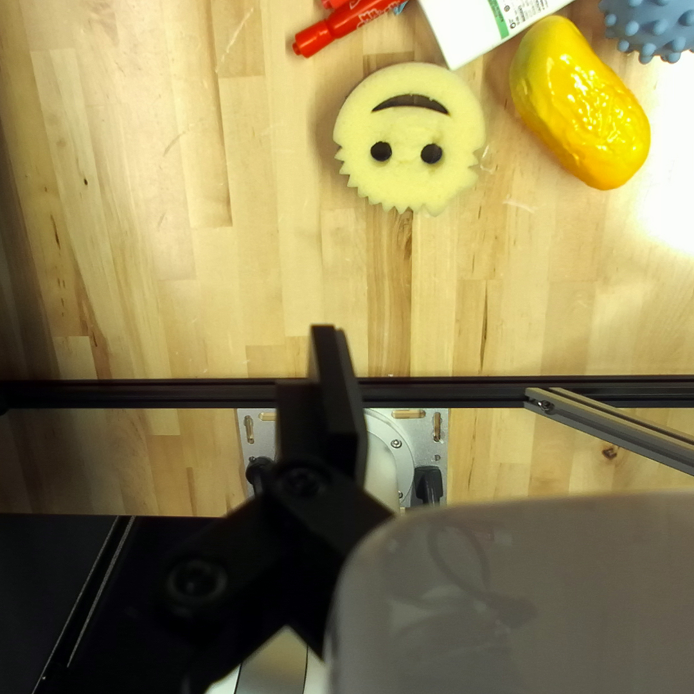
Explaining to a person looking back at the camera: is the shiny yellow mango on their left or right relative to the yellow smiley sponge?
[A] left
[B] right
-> [A] left
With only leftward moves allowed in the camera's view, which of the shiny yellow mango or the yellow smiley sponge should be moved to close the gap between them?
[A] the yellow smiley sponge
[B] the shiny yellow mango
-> [B] the shiny yellow mango
